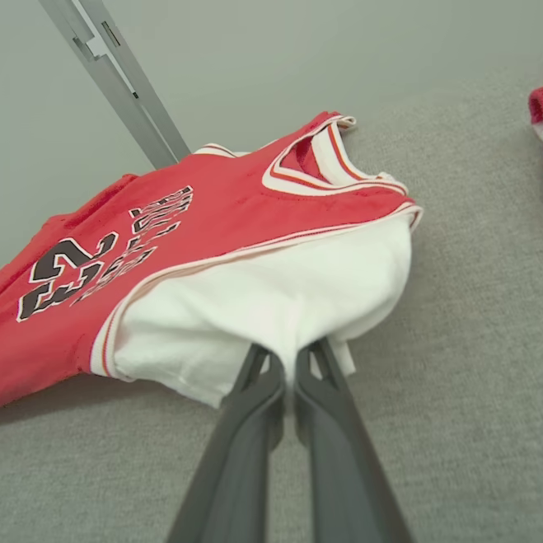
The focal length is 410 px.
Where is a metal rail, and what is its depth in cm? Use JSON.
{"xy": [109, 75], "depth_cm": 63.4}
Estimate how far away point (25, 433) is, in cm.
22.9
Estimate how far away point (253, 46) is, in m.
0.604
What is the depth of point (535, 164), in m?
0.213
